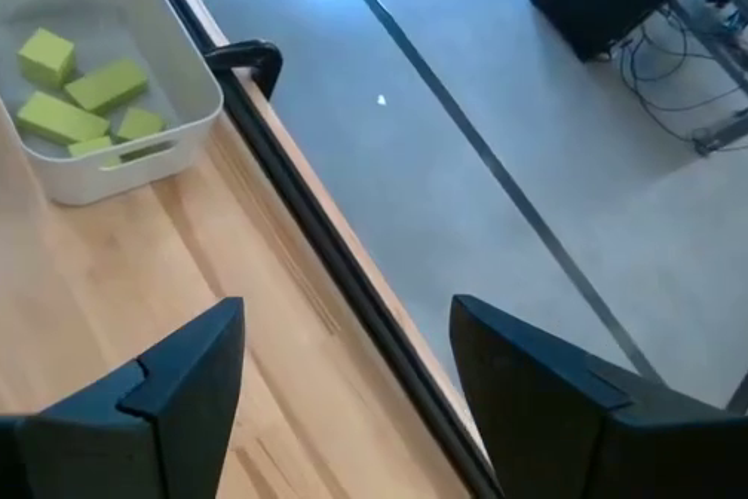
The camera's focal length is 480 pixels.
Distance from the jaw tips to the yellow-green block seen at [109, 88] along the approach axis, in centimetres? 31.6
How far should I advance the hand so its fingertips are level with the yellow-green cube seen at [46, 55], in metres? 0.300
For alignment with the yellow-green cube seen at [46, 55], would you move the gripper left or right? left
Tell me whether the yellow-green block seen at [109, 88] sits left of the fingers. Yep
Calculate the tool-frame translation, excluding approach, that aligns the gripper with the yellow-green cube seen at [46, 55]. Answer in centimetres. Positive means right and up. -21.4, 5.5
